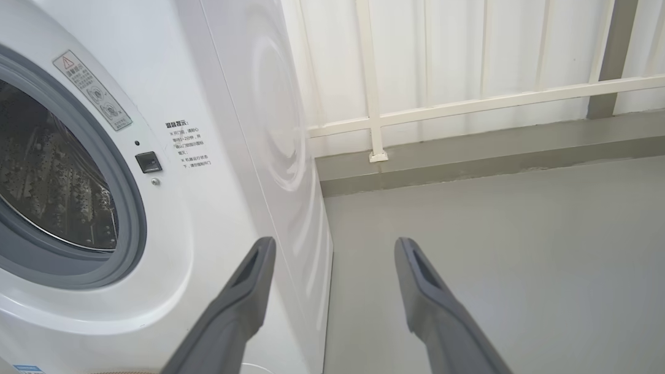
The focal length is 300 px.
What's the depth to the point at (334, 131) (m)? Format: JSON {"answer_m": 1.083}
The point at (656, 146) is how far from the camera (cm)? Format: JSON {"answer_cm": 97.0}
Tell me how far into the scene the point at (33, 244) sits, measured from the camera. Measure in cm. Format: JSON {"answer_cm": 44.2}
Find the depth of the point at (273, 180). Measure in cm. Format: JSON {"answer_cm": 40.7}
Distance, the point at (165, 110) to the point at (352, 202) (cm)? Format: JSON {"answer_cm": 85.1}
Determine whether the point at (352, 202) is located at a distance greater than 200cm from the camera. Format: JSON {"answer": false}
